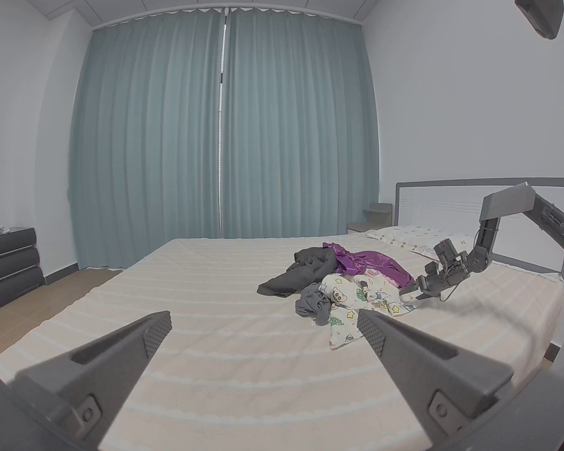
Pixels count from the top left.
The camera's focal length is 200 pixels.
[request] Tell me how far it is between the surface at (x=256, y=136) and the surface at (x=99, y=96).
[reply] 176.3cm.
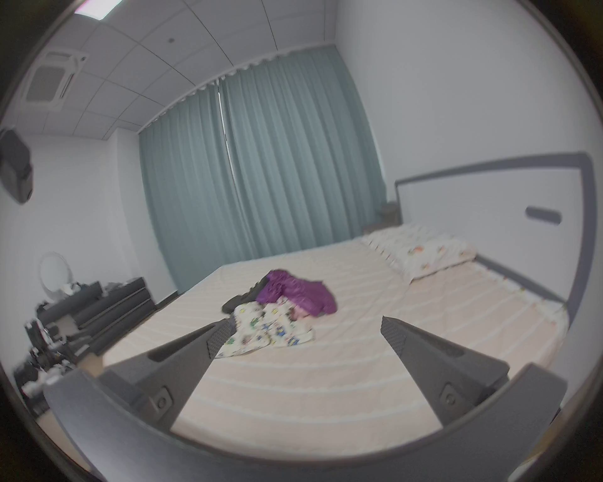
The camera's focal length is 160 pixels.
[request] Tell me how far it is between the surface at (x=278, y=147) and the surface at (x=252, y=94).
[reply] 82.7cm.
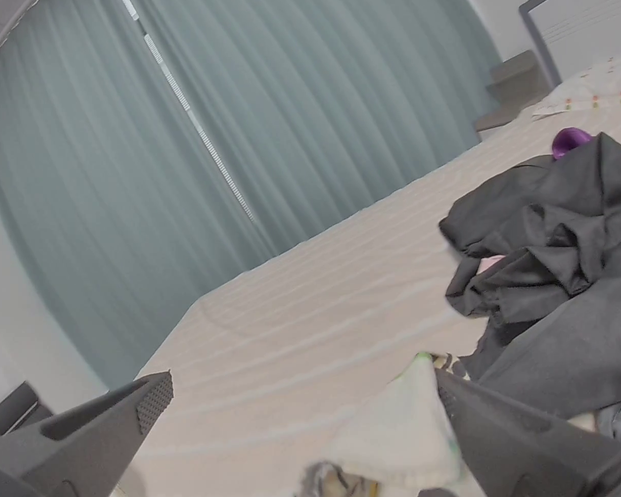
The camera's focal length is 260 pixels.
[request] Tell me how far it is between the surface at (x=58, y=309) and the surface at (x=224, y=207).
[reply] 152.2cm.
